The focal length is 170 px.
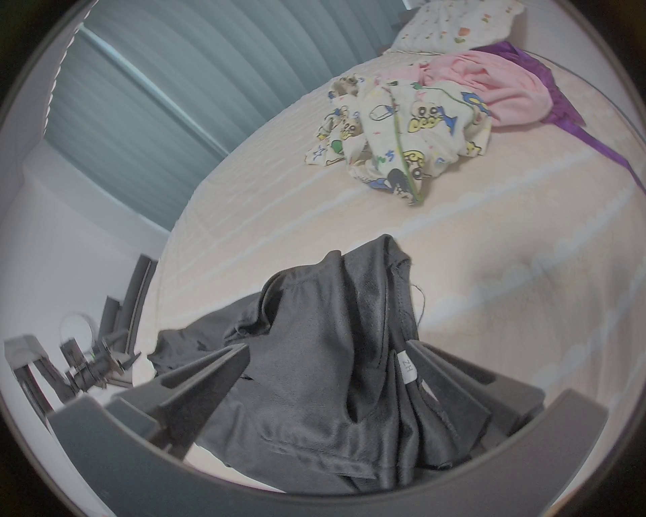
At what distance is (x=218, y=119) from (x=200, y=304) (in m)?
1.506

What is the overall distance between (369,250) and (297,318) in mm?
88

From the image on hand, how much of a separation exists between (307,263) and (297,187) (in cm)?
15.1

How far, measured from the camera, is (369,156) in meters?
0.183

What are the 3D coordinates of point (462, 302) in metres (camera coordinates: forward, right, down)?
(0.102, 0.100, 0.032)

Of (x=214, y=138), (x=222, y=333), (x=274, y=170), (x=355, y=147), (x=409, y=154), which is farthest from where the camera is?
(x=214, y=138)

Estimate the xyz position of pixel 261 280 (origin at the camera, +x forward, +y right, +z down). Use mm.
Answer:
(220, -80, 29)

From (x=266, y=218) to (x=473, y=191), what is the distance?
28.3cm

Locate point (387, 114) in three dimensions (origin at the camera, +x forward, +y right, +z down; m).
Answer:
(0.148, 0.070, -0.155)

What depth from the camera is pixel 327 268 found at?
0.151 m

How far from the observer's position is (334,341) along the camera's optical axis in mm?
121

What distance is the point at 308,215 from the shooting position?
0.227 m

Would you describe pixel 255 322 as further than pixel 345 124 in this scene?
No

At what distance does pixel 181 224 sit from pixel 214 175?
13.60 inches

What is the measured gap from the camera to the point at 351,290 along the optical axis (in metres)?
0.137

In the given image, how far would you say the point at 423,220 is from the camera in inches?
5.64

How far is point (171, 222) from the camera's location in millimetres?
1811

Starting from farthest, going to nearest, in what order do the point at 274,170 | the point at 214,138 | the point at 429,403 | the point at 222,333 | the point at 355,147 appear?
the point at 214,138, the point at 274,170, the point at 222,333, the point at 355,147, the point at 429,403

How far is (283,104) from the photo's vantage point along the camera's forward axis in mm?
1013

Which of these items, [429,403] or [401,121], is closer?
[429,403]

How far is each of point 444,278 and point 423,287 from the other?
17 mm

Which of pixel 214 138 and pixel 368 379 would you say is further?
pixel 214 138

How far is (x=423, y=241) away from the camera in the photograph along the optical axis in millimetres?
136
